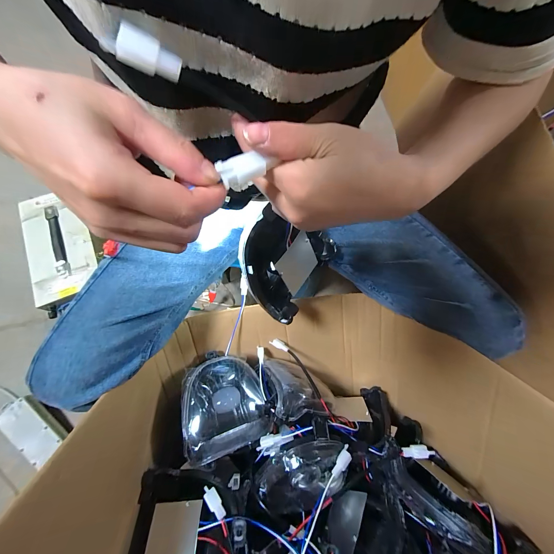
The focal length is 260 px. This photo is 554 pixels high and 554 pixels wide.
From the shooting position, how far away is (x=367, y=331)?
453 millimetres

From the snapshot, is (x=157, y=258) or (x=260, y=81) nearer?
(x=260, y=81)

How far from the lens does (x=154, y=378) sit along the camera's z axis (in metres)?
0.400

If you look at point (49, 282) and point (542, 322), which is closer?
point (542, 322)

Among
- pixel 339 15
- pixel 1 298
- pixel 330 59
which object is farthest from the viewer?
pixel 1 298

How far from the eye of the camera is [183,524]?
0.305m

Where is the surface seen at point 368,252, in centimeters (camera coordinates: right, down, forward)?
(13.0, -3.5, 36.7)

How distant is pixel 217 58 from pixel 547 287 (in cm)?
41.4

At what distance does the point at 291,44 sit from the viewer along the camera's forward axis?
0.485 feet

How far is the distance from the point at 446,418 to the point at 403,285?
0.665ft

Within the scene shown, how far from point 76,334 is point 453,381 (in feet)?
1.485

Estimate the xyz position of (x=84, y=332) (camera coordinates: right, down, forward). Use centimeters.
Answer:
(-21.5, 6.2, 28.9)

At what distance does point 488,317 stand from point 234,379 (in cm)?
34.1

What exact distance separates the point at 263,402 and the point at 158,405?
0.559ft

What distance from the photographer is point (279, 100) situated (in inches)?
7.29

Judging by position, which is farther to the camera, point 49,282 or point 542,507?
point 49,282

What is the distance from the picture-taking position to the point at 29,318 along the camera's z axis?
750 millimetres

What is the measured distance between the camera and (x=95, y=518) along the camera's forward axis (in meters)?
0.275

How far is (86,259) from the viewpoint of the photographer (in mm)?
623

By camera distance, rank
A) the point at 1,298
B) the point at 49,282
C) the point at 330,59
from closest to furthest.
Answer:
the point at 330,59, the point at 49,282, the point at 1,298

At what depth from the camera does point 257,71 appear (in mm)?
169

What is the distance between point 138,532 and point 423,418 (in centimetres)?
43.6

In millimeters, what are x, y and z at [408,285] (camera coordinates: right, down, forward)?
(169, 11, 333)
